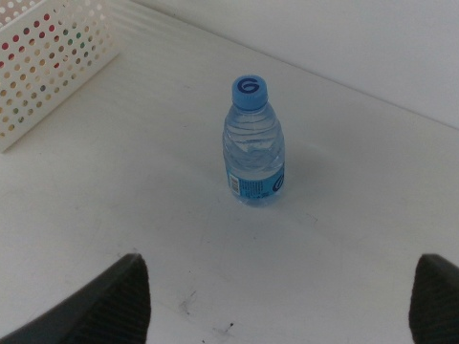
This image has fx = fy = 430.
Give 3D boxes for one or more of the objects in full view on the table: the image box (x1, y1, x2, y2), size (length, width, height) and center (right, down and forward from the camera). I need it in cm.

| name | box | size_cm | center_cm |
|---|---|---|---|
| blue plastic water bottle | [223, 75, 285, 205] | [5.8, 3.6, 16.6] | [2.5, -1.6, 42.9] |

